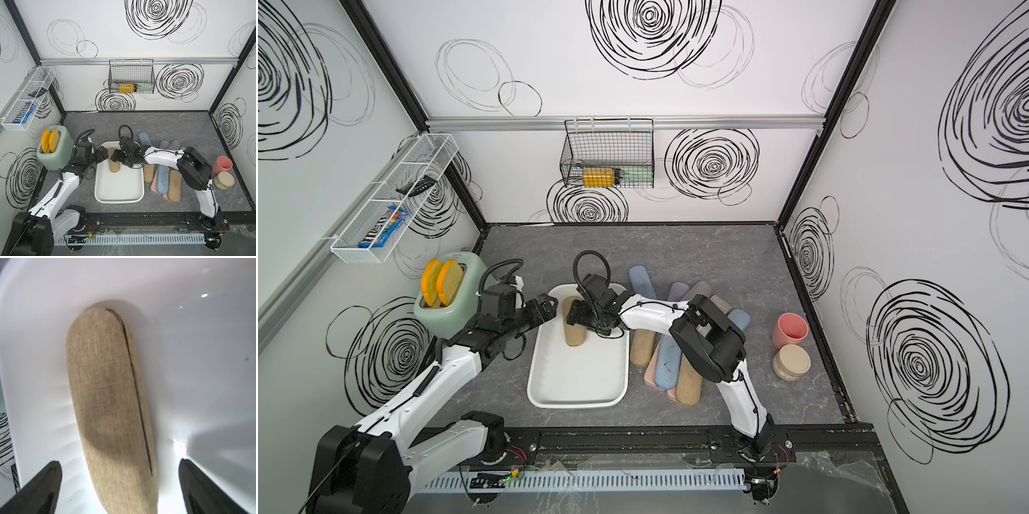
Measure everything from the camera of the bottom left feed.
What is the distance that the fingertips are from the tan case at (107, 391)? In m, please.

Approximately 0.048 metres

